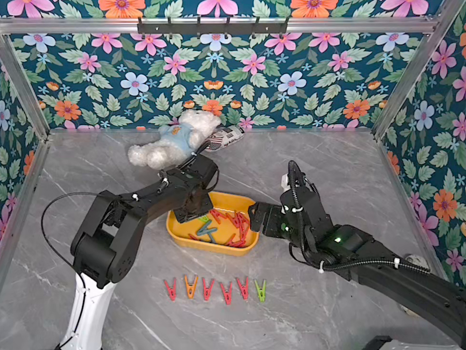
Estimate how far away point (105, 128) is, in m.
1.258
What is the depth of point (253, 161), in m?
1.139
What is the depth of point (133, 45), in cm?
102.0
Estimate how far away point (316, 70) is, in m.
1.084
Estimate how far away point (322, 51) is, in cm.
103.2
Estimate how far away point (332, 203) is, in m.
1.049
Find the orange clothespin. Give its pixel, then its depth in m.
(190, 288), 0.873 m
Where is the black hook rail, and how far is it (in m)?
(169, 29), 0.939 m
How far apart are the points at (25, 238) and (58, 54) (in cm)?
53.6
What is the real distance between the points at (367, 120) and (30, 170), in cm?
117.6
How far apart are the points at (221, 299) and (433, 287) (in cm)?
49.2
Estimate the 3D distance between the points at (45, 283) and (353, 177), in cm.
93.9
